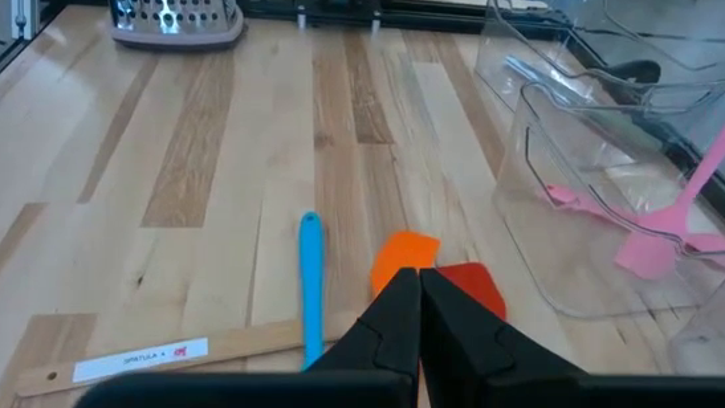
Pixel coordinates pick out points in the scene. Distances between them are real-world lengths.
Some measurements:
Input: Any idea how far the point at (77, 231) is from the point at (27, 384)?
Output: Roughly 11.8 cm in a straight line.
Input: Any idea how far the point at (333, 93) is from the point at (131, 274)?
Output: Roughly 29.4 cm in a straight line.
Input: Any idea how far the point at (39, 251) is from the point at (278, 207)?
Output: Roughly 17.0 cm in a straight line.
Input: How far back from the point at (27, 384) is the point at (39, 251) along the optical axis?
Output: Roughly 6.7 cm farther from the camera.
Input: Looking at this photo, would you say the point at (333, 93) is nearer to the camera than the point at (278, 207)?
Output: no
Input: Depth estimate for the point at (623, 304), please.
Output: 32.5 cm.
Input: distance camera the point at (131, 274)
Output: Close to 30.4 cm.
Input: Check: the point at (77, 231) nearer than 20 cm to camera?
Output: no
